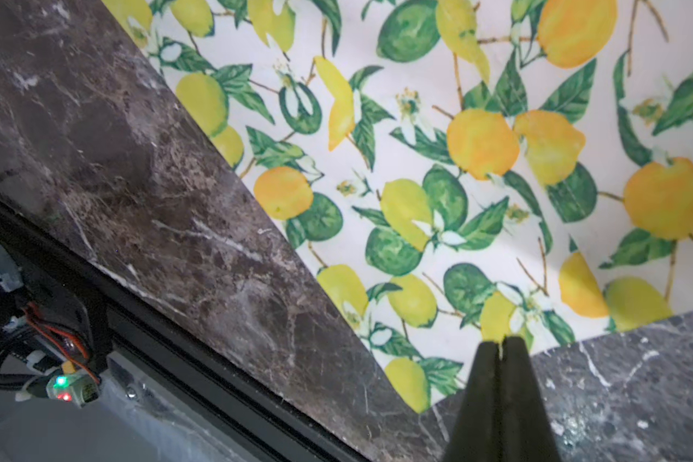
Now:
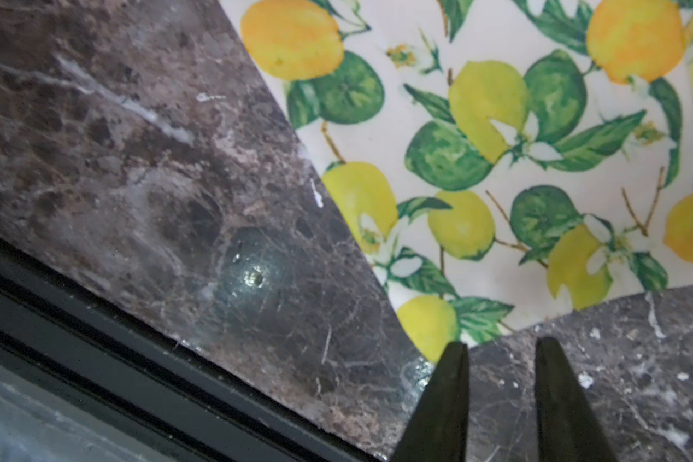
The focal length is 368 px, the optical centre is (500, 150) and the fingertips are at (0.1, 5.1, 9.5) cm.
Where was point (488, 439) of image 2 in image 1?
out of view
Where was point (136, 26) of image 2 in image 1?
[222, 195]
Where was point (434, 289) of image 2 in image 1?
[404, 353]
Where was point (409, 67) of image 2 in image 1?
[352, 194]
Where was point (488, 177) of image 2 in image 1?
[421, 262]
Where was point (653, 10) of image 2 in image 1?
[485, 124]
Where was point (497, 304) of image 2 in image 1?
[451, 362]
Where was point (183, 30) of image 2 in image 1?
[243, 192]
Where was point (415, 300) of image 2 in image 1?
[393, 363]
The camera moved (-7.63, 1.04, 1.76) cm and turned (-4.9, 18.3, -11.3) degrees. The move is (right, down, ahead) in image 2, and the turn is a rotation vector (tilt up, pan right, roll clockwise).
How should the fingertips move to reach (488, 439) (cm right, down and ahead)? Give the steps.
In image 1: out of view, so can't triangulate
Depth by eye ≈ 14.5 cm
Right of the camera ≈ -0.5 cm
Down from the camera ≈ 10.6 cm
From the fingertips = (right, down, depth) - fingertips = (-0.5, 10.6, 14.5) - (0.1, 5.1, 9.5) = (-0.6, 5.5, 5.0) cm
Would the fingertips close on that exact spot? no
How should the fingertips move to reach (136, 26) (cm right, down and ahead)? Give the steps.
In image 1: (222, 195)
Lens distortion: small
With the camera's turn undone = (222, 195) rotated by (4.9, -18.3, 11.3) degrees = (-34, 83)
Shift in x = -34 - 136 = -170 px
Pixels from centre = -34 - 500 = -534 px
Depth = (focal length · move right - pixels from centre · move ahead) / shift = (368 · (-7.63) - (-534) · 1.76) / (-170) = (-2807.84 - (-939.84)) / (-170) = -1868 / (-170) = 11.0 cm
Right of the camera ≈ -10.9 cm
Down from the camera ≈ -3.5 cm
From the fingertips = (right, down, depth) - fingertips = (-10.9, -3.5, 11.0) - (0.1, 5.1, 9.5) = (-11.0, -8.6, 1.5) cm
Would the fingertips close on that exact spot? no
